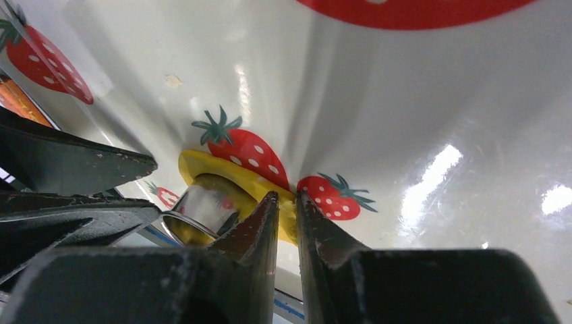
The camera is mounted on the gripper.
Q: distance from camera to pixel (181, 161)? Report lengths in centimeters. No need to be exact. Spell it out.
A: Eighteen centimetres.
Q: distance from camera to pixel (270, 140)? Report lengths in centimeters. No need to be exact. Spell it out.
A: Thirteen centimetres.
Q: distance from camera to pixel (442, 165)? Report lengths in centimeters. No need to be exact. Spell it out.
A: Nine centimetres.
Q: distance from camera to pixel (510, 156)? Report lengths in centimeters. No need to be exact. Spell it out.
A: Eight centimetres.
Q: distance from camera to pixel (477, 199)? Report lengths in centimeters. No need to be exact. Spell it out.
A: Ten centimetres.
Q: distance from camera to pixel (56, 216)? Report lengths in centimeters. No need to be exact. Spell it out.
A: Fifteen centimetres.
